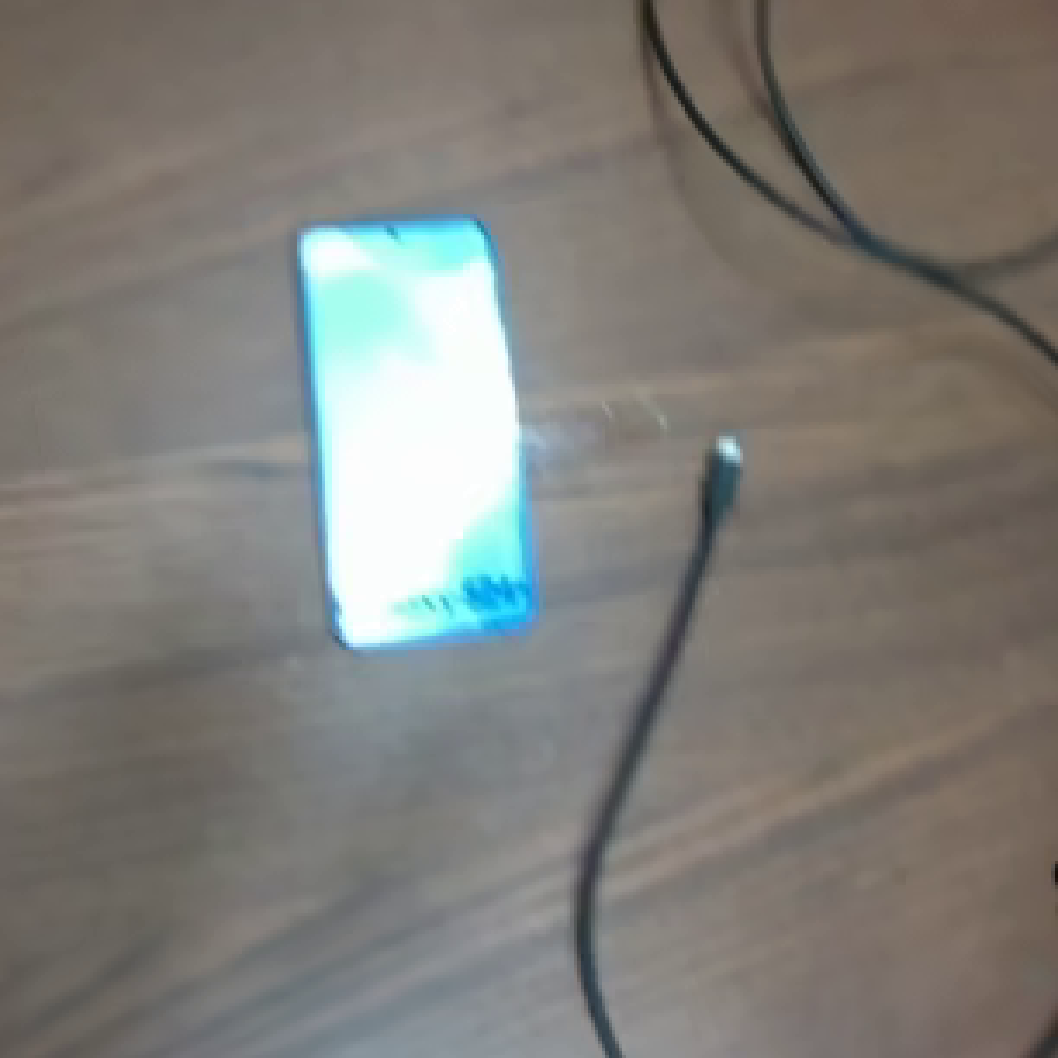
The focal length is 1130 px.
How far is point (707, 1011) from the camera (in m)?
0.414
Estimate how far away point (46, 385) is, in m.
0.412
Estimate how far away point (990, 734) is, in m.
0.449
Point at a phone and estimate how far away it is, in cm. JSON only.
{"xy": [406, 344], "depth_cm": 43.1}
